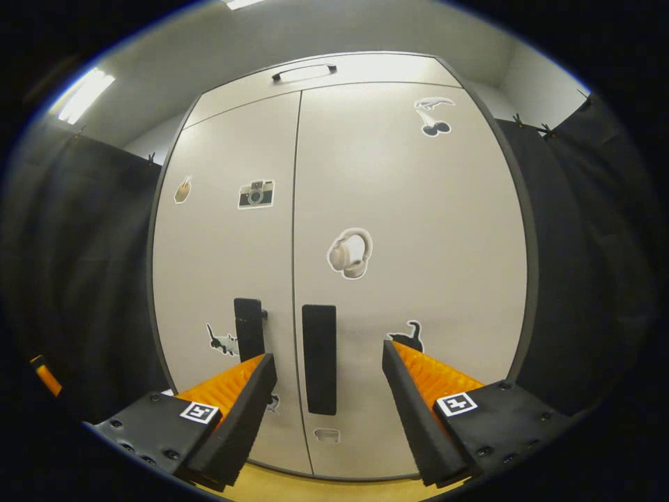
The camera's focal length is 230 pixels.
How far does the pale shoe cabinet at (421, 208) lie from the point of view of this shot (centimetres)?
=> 20.3
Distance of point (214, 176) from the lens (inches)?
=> 10.2
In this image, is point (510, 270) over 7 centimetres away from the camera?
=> Yes.
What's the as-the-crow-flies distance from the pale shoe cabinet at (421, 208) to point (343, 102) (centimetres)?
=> 19.8
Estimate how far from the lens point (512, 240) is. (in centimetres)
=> 17.8
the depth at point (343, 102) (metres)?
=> 0.240
